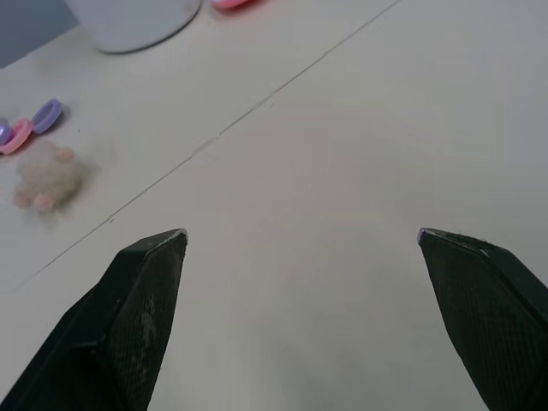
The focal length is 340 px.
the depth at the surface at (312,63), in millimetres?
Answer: It's roughly 337 millimetres from the lens.
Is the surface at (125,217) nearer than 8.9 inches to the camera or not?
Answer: Nope
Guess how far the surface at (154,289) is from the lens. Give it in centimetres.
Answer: Looks like 7.4 centimetres.
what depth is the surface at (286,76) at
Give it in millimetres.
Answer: Depth: 335 millimetres.
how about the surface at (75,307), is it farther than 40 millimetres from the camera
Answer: Yep
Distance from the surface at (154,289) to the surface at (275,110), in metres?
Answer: That's roughly 0.263 metres.
